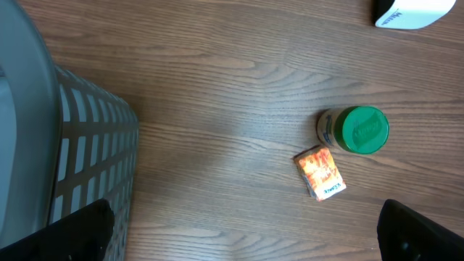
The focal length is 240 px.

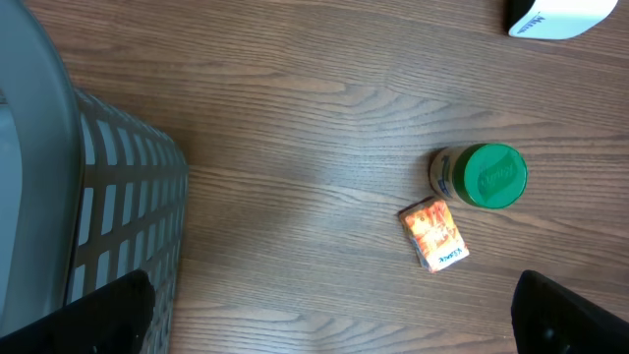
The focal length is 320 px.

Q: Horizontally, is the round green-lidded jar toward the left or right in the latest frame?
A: Right.
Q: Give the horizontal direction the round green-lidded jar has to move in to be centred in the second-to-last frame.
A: Left.
